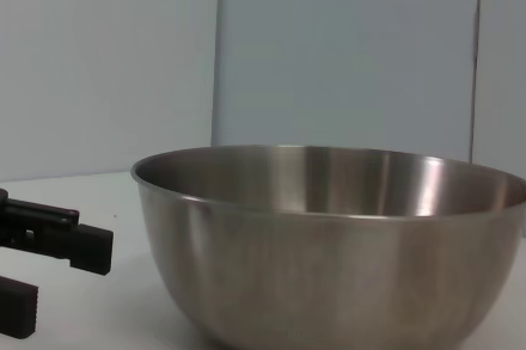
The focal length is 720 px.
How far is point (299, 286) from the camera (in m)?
0.344
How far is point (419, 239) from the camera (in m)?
0.333
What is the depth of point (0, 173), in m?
0.843
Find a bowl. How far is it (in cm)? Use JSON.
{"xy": [334, 259], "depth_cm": 33.5}
